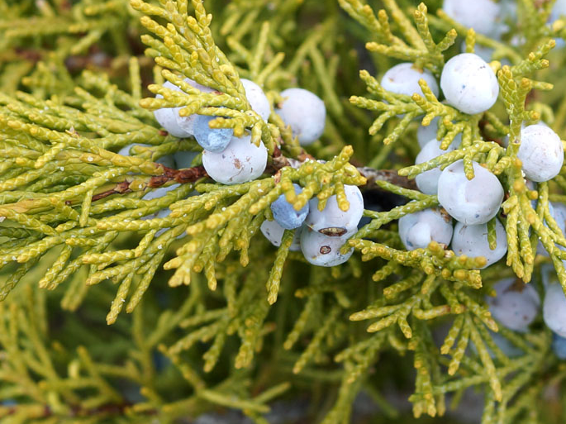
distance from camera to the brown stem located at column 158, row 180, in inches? 3.4 in
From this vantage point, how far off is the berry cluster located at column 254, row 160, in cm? 8.3 cm
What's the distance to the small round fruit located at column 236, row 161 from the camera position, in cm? 8.2 cm
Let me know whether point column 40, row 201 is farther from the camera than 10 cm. No
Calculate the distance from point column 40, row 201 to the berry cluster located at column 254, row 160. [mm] 20 mm
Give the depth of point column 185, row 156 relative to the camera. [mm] 94 mm
